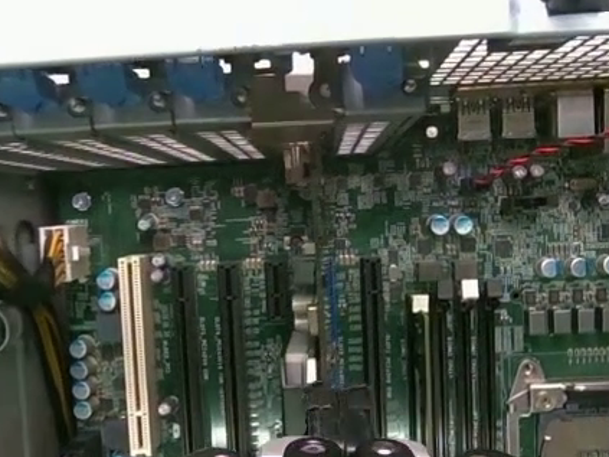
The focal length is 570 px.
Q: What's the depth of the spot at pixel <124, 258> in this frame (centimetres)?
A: About 23.7 centimetres
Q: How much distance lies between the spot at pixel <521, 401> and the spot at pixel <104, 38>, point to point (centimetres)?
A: About 22.2 centimetres
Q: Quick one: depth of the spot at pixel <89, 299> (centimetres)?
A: About 24.9 centimetres
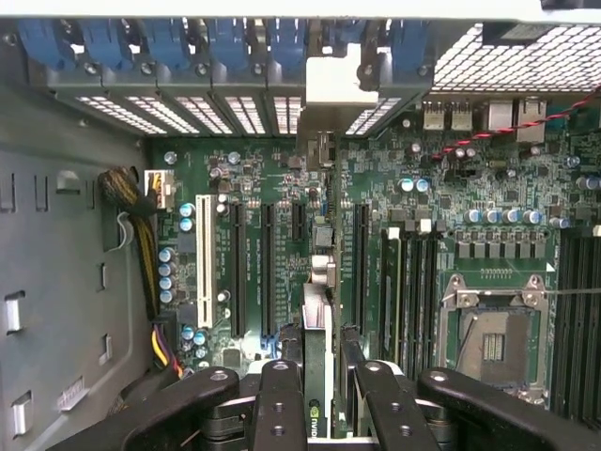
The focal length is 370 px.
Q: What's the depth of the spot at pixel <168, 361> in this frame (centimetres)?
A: About 20.6 centimetres
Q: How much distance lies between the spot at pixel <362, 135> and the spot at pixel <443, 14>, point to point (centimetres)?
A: About 14.3 centimetres
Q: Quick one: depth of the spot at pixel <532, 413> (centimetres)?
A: About 8.3 centimetres
